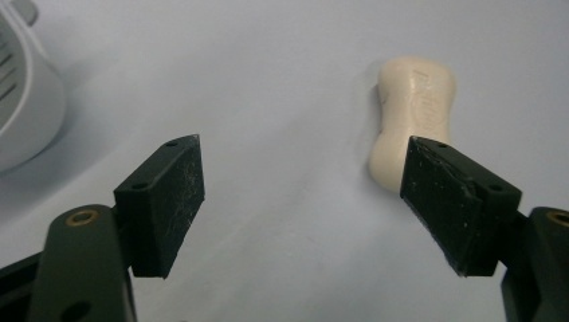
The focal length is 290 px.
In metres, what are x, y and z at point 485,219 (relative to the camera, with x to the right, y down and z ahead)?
(0.050, 0.014, 0.072)

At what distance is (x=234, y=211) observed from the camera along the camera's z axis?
0.176 meters

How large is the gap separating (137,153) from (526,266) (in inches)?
7.50

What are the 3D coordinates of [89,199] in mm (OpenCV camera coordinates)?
(-116, 23, 171)

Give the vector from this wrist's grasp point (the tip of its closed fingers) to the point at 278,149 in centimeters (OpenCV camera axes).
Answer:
(-0.9, -0.3, 8.3)

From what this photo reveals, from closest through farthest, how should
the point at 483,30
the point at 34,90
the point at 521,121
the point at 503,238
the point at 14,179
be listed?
the point at 503,238
the point at 34,90
the point at 14,179
the point at 521,121
the point at 483,30

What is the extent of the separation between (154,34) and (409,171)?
202mm

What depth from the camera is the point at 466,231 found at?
7.5cm

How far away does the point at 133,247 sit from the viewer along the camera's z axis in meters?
0.074

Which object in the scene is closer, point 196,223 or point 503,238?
point 503,238

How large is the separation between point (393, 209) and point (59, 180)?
20.6 centimetres

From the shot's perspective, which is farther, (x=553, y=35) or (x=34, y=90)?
(x=553, y=35)

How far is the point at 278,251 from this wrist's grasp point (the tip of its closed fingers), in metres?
0.086

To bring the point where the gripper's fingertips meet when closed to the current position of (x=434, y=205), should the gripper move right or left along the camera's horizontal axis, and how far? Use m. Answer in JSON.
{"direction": "right", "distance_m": 0.041}

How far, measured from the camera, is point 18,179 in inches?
6.79

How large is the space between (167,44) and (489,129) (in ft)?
0.790

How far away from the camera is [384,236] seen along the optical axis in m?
0.178

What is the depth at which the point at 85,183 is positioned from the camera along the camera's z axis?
0.573 ft

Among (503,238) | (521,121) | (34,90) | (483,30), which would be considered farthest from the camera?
(483,30)

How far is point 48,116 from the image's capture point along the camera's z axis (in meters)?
0.154

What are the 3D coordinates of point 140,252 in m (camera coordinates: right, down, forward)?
(-0.037, 0.024, 0.075)

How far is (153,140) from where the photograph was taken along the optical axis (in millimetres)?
186

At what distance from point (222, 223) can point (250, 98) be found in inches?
3.39

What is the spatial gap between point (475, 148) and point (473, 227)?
15.8cm

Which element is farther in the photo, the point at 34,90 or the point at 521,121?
the point at 521,121

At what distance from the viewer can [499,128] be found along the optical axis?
0.210 meters

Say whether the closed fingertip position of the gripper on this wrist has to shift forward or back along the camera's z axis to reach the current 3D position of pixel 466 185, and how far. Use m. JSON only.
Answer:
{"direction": "back", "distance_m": 0.032}
